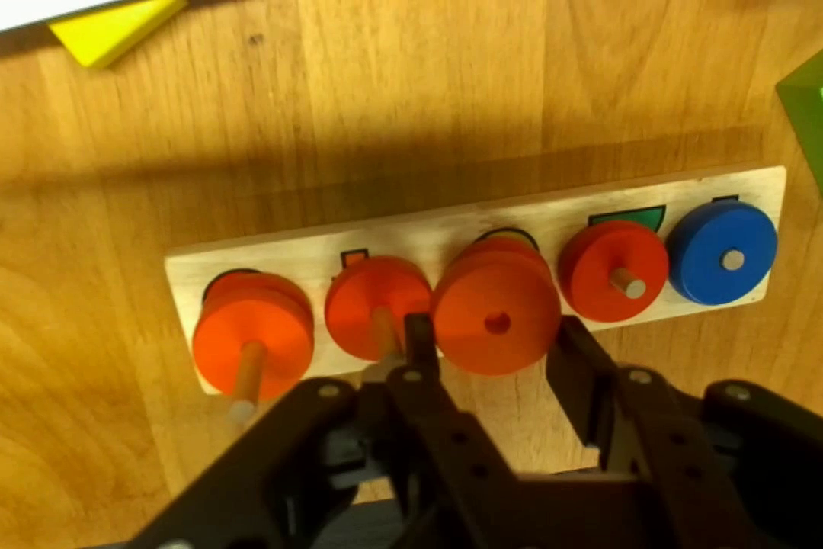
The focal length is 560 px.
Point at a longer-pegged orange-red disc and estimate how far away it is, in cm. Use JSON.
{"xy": [368, 301], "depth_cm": 17.7}
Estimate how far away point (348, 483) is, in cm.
11.9
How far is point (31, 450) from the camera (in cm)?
21.1
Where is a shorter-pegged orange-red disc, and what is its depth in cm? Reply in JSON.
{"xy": [596, 263], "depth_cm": 17.8}
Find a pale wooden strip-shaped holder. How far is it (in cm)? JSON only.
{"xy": [550, 222], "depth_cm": 18.2}
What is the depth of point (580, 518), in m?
0.086
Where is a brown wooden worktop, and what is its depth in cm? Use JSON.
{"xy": [398, 83], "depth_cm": 17.6}
